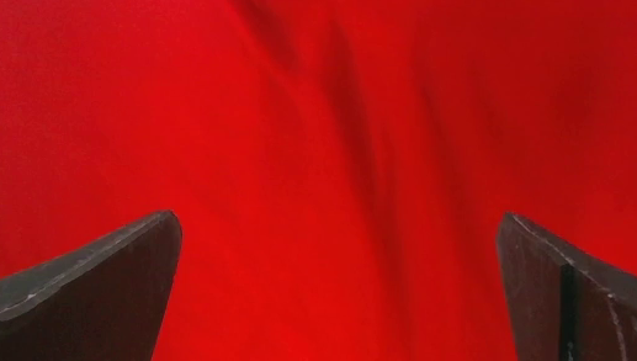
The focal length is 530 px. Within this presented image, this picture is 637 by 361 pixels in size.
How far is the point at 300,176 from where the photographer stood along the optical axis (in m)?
0.270

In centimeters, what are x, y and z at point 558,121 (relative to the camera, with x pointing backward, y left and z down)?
(-21.8, -10.3, -2.5)

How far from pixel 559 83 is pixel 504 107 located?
0.98 inches

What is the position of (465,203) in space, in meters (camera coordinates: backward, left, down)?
(-0.237, -0.067, 0.011)

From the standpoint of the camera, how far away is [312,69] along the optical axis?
261 mm

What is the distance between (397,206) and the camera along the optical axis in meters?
0.250

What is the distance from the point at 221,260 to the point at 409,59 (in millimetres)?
147

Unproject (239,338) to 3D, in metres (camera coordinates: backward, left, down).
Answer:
(-0.293, 0.042, 0.085)

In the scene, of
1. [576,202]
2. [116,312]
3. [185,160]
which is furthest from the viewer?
[185,160]

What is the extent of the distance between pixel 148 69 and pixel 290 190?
0.110m

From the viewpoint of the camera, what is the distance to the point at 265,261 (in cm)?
28.2

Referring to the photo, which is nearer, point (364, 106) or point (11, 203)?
point (364, 106)

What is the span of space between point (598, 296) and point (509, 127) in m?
0.154

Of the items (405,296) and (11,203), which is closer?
(405,296)

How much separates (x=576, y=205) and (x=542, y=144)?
2.9 cm

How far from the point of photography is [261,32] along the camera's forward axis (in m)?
0.271

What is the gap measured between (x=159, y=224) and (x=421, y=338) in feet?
0.515

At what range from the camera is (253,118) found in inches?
10.92

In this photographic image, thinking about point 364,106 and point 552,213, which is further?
point 364,106

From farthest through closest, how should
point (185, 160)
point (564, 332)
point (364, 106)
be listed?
point (185, 160) > point (364, 106) > point (564, 332)

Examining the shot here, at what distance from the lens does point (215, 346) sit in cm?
29.9

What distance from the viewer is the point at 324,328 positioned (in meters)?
0.271

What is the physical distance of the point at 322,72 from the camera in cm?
25.8
